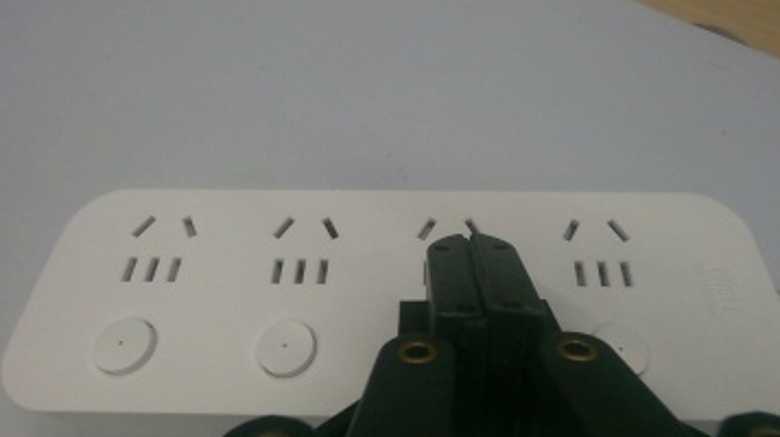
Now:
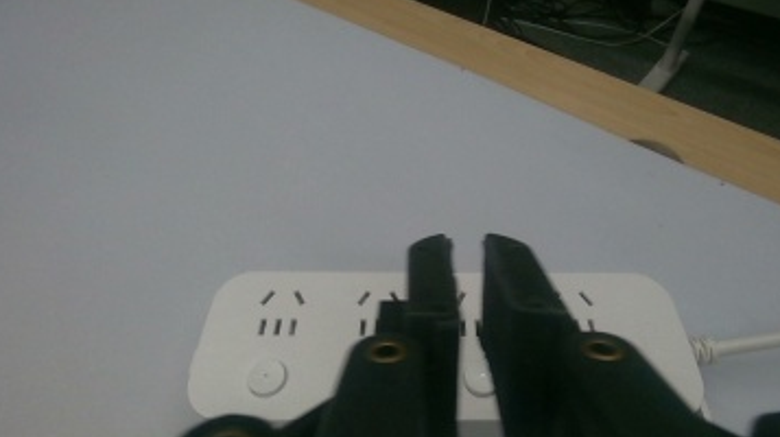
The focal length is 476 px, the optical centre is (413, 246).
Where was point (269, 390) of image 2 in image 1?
[126, 365]
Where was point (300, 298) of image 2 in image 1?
[191, 227]
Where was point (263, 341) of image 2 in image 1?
[127, 291]
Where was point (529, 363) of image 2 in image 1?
on the gripper
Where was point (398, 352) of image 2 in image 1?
on the gripper
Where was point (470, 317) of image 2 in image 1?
hidden
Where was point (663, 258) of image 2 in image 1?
[726, 178]
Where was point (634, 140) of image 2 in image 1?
[688, 23]
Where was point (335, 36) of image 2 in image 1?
out of view
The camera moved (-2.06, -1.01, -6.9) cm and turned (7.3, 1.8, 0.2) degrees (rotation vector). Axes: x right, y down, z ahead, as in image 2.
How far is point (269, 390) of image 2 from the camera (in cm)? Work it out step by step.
Same point in image 1: (126, 365)
Lens distortion: small
Without the rotation = (126, 365) rotated by (-7.3, -1.8, -0.2) degrees = (93, 436)
Shift in x = 93 − 269 = -176 px
Pixels from centre = 93 − 413 = -320 px
Depth = (focal length × move right − pixels from centre × move ahead) / shift = (476 × (-2.06) − (-320) × (-6.9)) / (-176) = (-980.56 − 2208) / (-176) = -3188.56 / (-176) = 18.1 cm
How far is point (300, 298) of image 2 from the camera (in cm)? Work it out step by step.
Same point in image 1: (191, 227)
Lens distortion: small
Without the rotation = (191, 227) rotated by (-7.3, -1.8, -0.2) degrees = (172, 289)
Shift in x = 172 − 300 = -128 px
Pixels from centre = 172 − 413 = -241 px
Depth = (focal length × move right − pixels from centre × move ahead) / shift = (476 × (-2.06) − (-241) × (-6.9)) / (-128) = (-980.56 − 1662.9) / (-128) = -2643.46 / (-128) = 20.7 cm
